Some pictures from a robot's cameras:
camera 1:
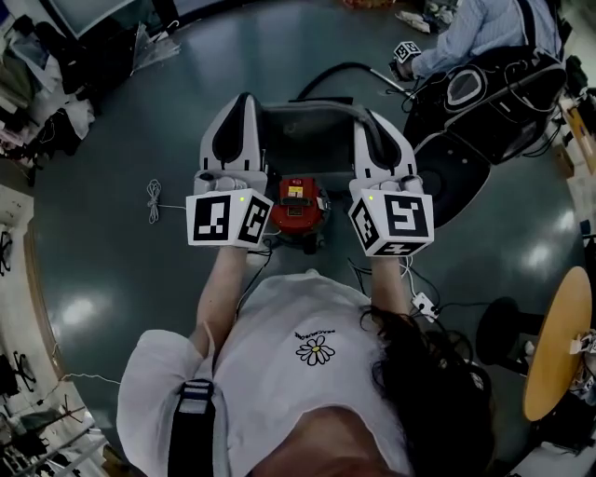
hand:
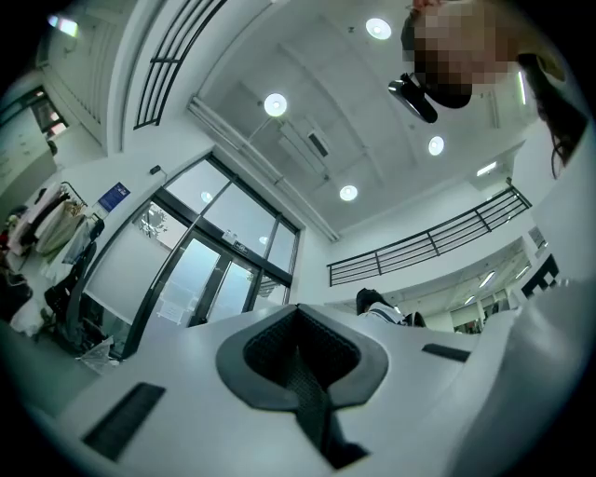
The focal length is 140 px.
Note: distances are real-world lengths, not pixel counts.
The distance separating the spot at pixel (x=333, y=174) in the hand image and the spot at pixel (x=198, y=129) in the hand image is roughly 402 centimeters.
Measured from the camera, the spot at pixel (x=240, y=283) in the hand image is 252 centimeters away.
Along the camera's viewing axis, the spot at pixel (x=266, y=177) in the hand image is 369 centimeters out.
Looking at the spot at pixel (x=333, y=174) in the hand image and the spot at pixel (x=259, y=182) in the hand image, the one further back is the spot at pixel (x=333, y=174) in the hand image.
